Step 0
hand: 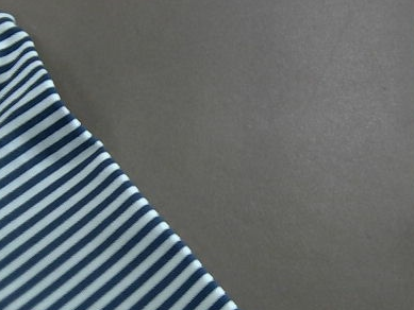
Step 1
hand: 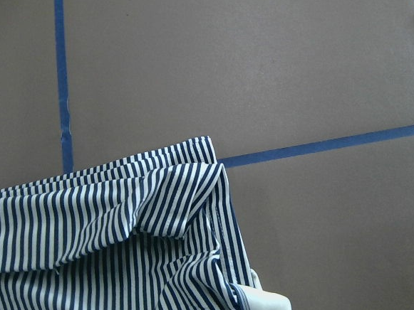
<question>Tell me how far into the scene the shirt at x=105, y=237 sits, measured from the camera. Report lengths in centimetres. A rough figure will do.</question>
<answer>It's about 26 centimeters away.</answer>
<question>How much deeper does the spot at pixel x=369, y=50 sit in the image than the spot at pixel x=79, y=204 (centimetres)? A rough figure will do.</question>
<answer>My estimate is 7 centimeters.</answer>
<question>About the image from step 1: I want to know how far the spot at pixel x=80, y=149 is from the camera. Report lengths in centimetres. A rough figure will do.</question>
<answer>Looks like 31 centimeters.</answer>
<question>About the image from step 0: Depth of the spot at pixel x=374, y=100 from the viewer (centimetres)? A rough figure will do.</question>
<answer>Close to 20 centimeters.</answer>
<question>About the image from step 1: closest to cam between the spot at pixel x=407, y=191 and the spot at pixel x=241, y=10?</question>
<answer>The spot at pixel x=407, y=191 is the nearer one.</answer>
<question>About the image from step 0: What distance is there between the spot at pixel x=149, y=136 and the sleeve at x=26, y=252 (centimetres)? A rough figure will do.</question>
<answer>Looks like 6 centimeters.</answer>
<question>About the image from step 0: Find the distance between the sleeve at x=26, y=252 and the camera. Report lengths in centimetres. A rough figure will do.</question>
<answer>Depth: 18 centimeters.</answer>
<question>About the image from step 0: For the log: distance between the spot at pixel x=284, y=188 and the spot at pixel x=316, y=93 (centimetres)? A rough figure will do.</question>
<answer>About 4 centimeters.</answer>
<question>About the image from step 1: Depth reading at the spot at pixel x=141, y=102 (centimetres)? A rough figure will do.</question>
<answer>That's 33 centimeters.</answer>
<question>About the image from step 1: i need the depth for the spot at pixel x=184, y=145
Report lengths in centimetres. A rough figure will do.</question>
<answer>31 centimeters, roughly.</answer>
